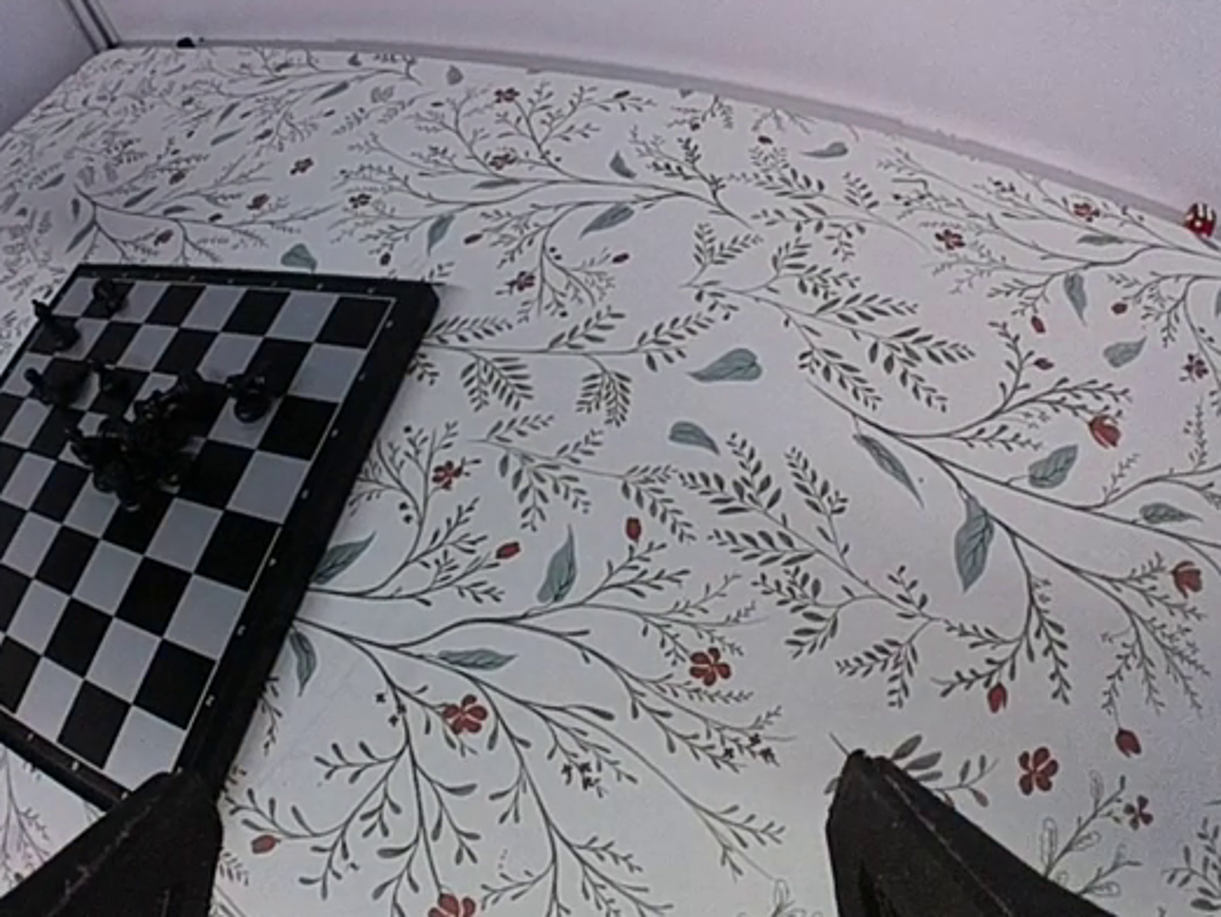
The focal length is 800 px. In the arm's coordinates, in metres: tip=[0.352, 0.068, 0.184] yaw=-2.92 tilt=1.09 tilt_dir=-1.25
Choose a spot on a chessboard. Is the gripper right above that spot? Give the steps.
Chessboard: at (101, 621)
Spot straight below the gripper: (625, 881)
Gap right in the picture ≈ -0.220 m
Gap up in the picture ≈ 0.105 m
Picture right, in the arm's axes = (cos(yaw), sin(yaw)) = (cos(-2.92), sin(-2.92)) = (-0.976, -0.220)
Picture up, in the arm's axes = (-sin(yaw), cos(yaw)) = (0.220, -0.976)
Move = gap right × picture right + gap up × picture up = -0.220 × (-0.976, -0.220) + 0.105 × (0.220, -0.976) = (0.238, -0.054) m
New position = tip + move = (0.352, 0.068) + (0.238, -0.054) = (0.590, 0.014) m
Distance to move = √(0.238² + (-0.054)²) = 0.244 m
Lined up (within 0.02 m)? 0.244 ≥ 0.02, so no
